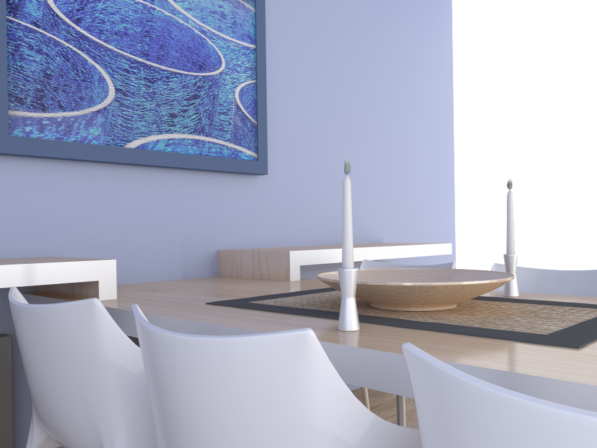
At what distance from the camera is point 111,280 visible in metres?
1.78

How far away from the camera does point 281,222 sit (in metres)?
2.96

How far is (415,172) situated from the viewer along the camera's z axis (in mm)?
3876

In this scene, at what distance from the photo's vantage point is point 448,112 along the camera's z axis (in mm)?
4203

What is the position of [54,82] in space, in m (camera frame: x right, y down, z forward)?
(-0.86, -0.50, 2.06)

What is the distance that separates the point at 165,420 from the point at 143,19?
72.6 inches

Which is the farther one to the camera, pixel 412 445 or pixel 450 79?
pixel 450 79

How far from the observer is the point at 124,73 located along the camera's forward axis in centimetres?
226

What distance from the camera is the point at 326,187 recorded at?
3219 mm

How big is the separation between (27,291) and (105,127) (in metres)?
0.66

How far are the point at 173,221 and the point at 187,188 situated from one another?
160mm

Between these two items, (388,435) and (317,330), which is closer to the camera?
(388,435)

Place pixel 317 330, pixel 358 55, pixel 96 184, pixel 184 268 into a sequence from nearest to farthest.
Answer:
1. pixel 317 330
2. pixel 96 184
3. pixel 184 268
4. pixel 358 55

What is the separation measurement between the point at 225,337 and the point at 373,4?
3.19 meters

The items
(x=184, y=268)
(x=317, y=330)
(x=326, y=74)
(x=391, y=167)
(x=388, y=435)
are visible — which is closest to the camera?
(x=388, y=435)

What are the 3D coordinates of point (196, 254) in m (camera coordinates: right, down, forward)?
(-0.45, 0.13, 2.57)

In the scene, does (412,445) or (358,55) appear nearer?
(412,445)

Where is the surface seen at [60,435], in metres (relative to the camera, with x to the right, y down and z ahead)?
(-0.53, 0.47, 1.27)

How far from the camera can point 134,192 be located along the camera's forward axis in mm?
2357

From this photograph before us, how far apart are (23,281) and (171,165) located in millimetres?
941

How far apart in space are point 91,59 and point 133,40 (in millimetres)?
206

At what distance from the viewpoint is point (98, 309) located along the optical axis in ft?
3.75

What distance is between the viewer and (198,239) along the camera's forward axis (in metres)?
2.58
